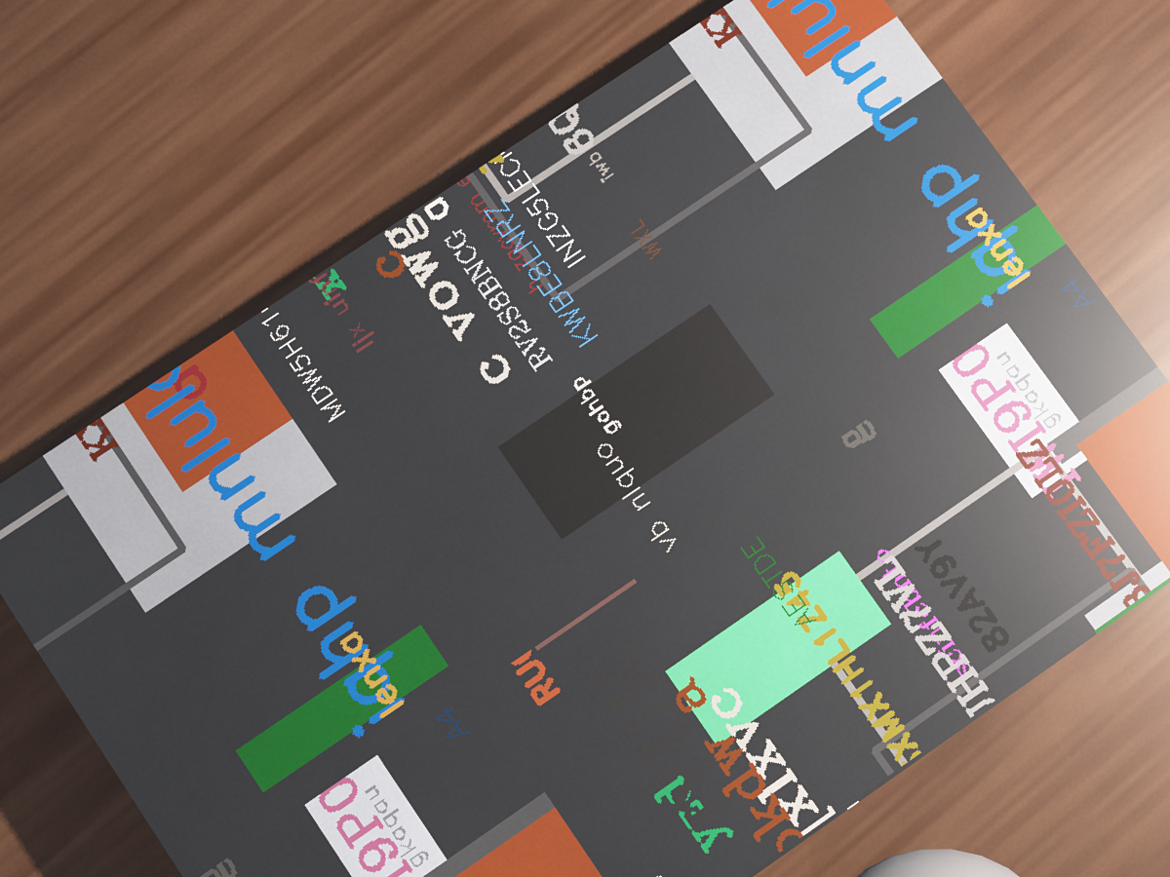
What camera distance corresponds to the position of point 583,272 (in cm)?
50.4

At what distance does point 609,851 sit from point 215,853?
8.6 cm

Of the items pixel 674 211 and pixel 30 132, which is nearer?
pixel 674 211

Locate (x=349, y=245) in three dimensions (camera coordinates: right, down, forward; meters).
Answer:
(-0.057, -0.047, 0.535)

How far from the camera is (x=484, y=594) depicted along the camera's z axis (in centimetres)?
49.2

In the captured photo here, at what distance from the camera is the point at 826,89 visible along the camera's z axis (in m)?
0.511

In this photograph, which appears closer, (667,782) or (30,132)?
(667,782)

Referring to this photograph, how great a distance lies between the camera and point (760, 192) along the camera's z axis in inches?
19.97

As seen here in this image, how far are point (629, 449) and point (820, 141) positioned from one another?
0.084 meters

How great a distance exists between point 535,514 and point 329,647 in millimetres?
54

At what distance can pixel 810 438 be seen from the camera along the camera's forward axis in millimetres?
498

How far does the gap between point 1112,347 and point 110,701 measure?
237mm

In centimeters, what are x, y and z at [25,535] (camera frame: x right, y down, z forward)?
(-12.5, 2.2, 49.4)

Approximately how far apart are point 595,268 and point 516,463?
48 mm

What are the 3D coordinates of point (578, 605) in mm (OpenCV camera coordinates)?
(-1, 37, 491)

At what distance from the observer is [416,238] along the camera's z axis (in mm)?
505

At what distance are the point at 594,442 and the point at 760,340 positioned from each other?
1.75 inches

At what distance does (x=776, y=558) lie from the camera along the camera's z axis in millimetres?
493

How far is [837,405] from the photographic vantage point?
19.64 inches

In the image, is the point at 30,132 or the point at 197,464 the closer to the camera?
the point at 197,464

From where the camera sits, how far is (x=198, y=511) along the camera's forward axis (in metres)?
0.495
